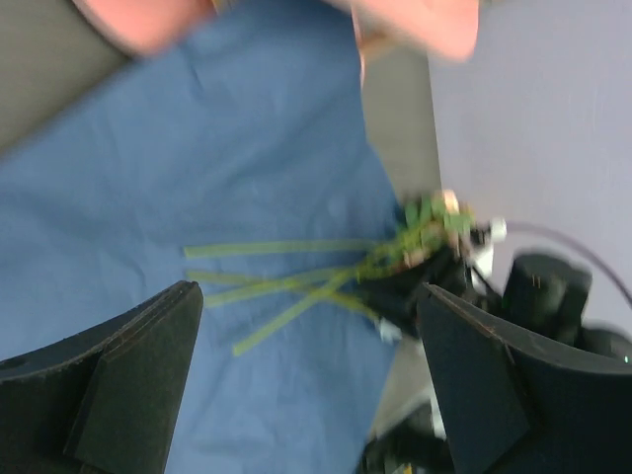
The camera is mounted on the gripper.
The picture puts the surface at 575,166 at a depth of 67.6 cm.
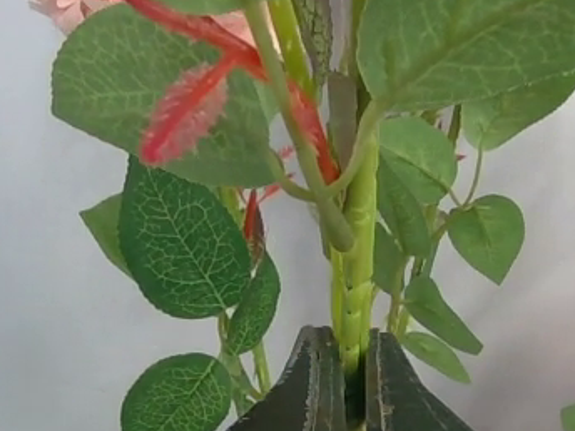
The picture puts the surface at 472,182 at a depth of 35.1 cm.
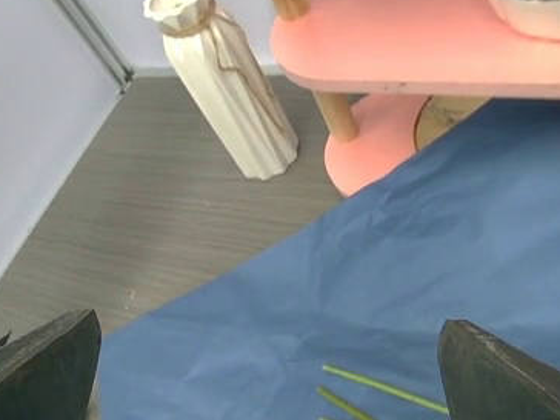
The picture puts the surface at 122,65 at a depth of 103.5 cm.
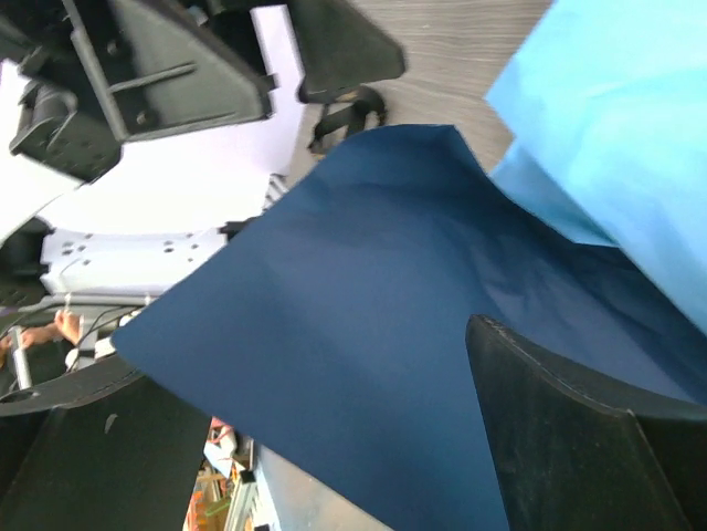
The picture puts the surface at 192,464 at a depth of 11.5 cm.
